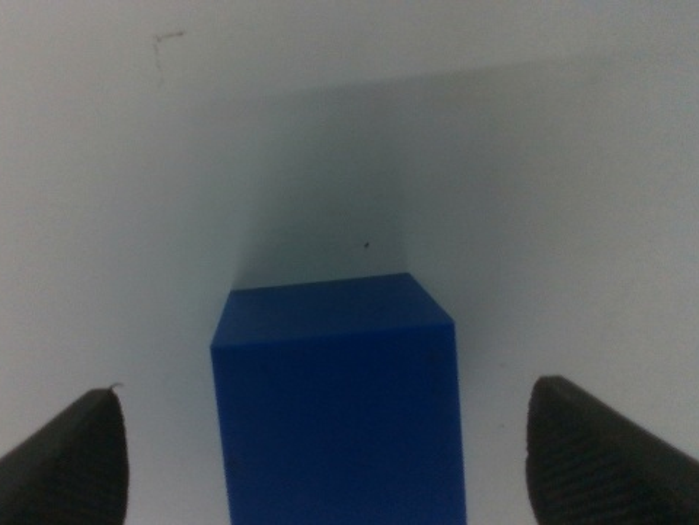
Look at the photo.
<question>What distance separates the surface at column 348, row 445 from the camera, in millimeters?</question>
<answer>134 mm</answer>
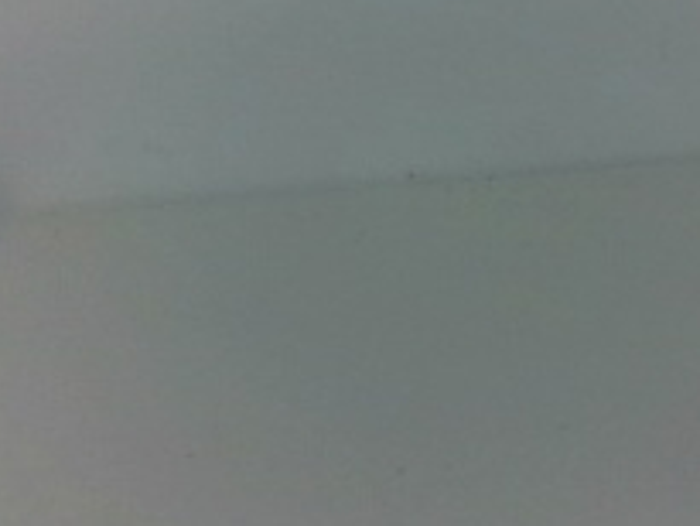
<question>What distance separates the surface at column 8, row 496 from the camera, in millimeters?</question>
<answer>473 mm</answer>
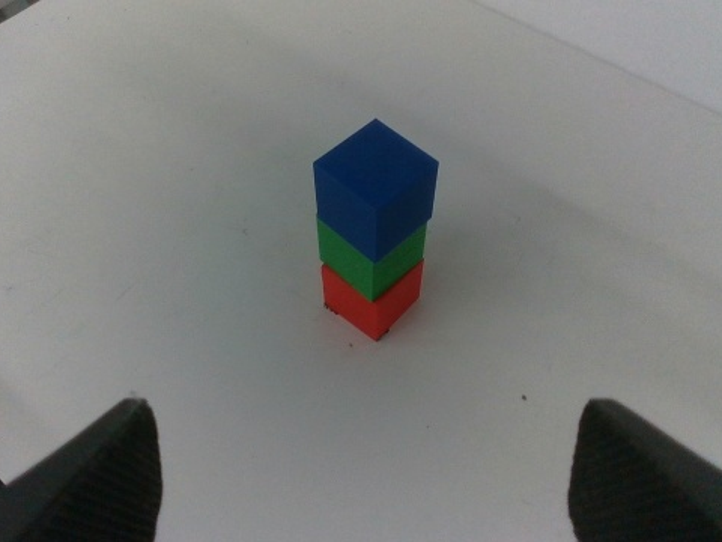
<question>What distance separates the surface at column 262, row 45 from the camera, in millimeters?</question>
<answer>645 mm</answer>
